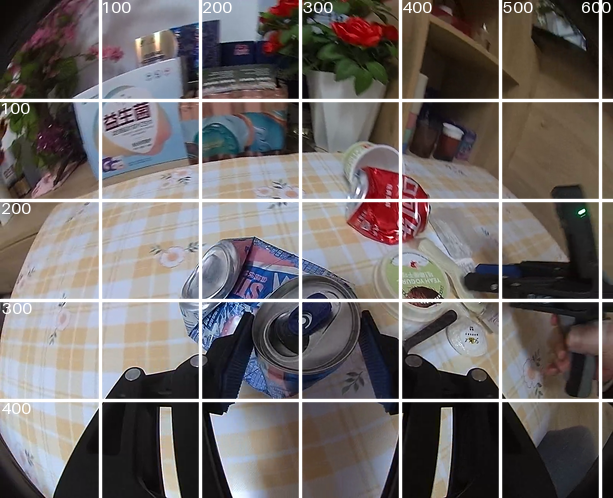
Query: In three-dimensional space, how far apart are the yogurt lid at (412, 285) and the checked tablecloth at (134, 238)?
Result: roughly 32.5 cm
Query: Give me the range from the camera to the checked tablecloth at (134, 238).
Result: roughly 24.2 cm
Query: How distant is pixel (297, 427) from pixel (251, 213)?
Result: roughly 23.9 cm
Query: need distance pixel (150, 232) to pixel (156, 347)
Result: roughly 15.4 cm
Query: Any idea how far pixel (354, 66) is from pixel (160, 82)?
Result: roughly 36.2 cm
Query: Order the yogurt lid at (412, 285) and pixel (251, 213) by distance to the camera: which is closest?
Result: the yogurt lid at (412, 285)
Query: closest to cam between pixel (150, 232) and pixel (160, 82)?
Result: pixel (150, 232)
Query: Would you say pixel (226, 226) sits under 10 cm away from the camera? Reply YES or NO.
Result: NO
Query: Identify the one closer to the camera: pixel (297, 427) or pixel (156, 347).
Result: pixel (297, 427)
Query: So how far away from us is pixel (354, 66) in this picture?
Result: roughly 28.2 cm
